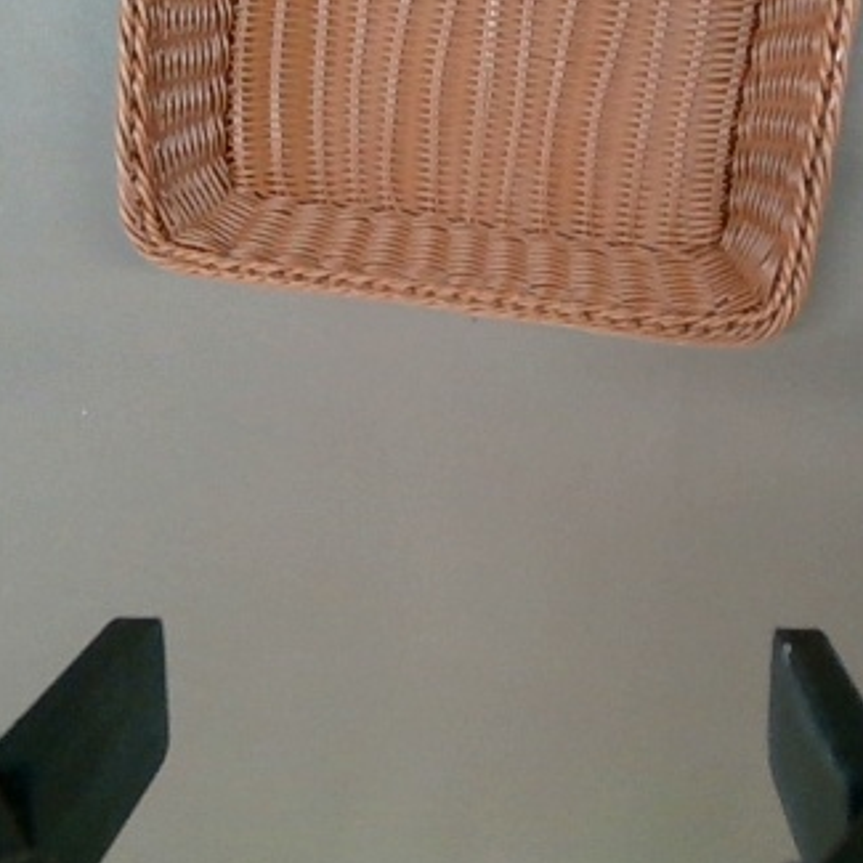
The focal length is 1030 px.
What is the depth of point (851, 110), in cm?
55.0
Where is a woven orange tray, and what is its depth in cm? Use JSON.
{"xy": [481, 46], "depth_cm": 54.4}
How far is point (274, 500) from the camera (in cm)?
60.9
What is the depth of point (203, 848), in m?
0.664
